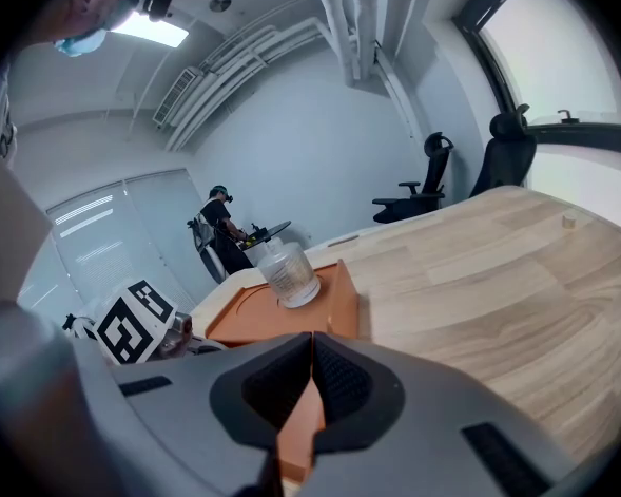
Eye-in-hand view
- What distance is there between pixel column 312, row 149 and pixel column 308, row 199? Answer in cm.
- approx. 64.9 centimetres
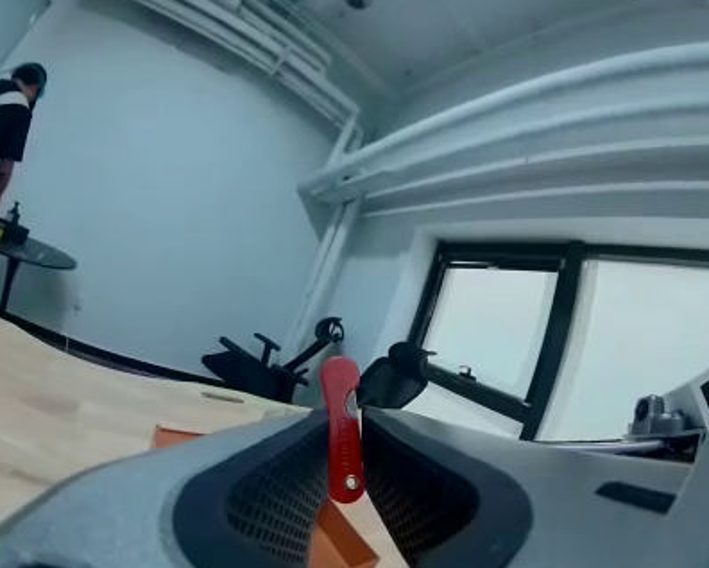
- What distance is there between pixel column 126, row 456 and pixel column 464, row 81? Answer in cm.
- approx. 267.0 centimetres
